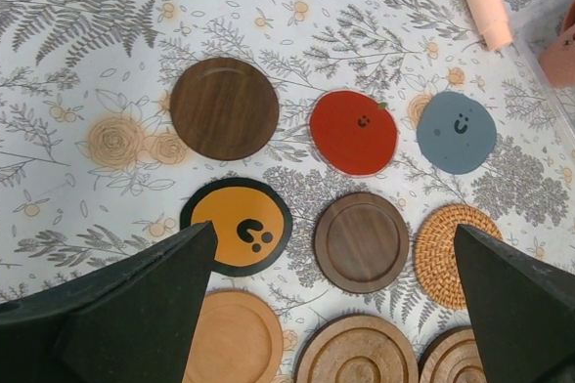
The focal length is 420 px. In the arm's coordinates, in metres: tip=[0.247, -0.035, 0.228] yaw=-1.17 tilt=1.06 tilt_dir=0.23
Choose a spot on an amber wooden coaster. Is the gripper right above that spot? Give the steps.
Amber wooden coaster: at (359, 365)
Going straight down, the gripper lands at: (261, 242)
Gap right in the picture ≈ 0.086 m
Gap up in the picture ≈ -0.106 m
Picture right, in the arm's axes = (cos(yaw), sin(yaw)) = (cos(-1.17), sin(-1.17)) = (0.390, -0.921)
Picture up, in the arm's axes = (-sin(yaw), cos(yaw)) = (0.921, 0.390)
Move = gap right × picture right + gap up × picture up = 0.086 × (0.390, -0.921) + (-0.106) × (0.921, 0.390) = (-0.064, -0.121) m
Target = tip + move = (0.247, -0.035) + (-0.064, -0.121) = (0.183, -0.156) m
Distance to move = √((-0.064)² + (-0.121)²) = 0.137 m
Lined up (within 0.02 m)? 0.137 ≥ 0.02, so no
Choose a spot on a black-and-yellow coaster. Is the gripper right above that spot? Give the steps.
Black-and-yellow coaster: at (238, 202)
Going straight down, the gripper lands at: (261, 242)
Gap right in the picture ≈ -0.021 m
Gap up in the picture ≈ 0.033 m
Picture right, in the arm's axes = (cos(yaw), sin(yaw)) = (cos(-1.17), sin(-1.17)) = (0.390, -0.921)
Picture up, in the arm's axes = (-sin(yaw), cos(yaw)) = (0.921, 0.390)
Move = gap right × picture right + gap up × picture up = -0.021 × (0.390, -0.921) + 0.033 × (0.921, 0.390) = (0.022, 0.032) m
Target = tip + move = (0.247, -0.035) + (0.022, 0.032) = (0.269, -0.003) m
Distance to move = √(0.022² + 0.032²) = 0.039 m
Lined up (within 0.02 m)? 0.039 ≥ 0.02, so no
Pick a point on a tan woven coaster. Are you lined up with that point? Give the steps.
Tan woven coaster: at (436, 271)
Going straight down, the gripper lands at: (261, 242)
Gap right in the picture ≈ 0.162 m
Gap up in the picture ≈ -0.026 m
Picture right, in the arm's axes = (cos(yaw), sin(yaw)) = (cos(-1.17), sin(-1.17)) = (0.390, -0.921)
Picture up, in the arm's axes = (-sin(yaw), cos(yaw)) = (0.921, 0.390)
Move = gap right × picture right + gap up × picture up = 0.162 × (0.390, -0.921) + (-0.026) × (0.921, 0.390) = (0.039, -0.159) m
Target = tip + move = (0.247, -0.035) + (0.039, -0.159) = (0.286, -0.194) m
Distance to move = √(0.039² + (-0.159)²) = 0.164 m
Lined up (within 0.02 m)? 0.164 ≥ 0.02, so no
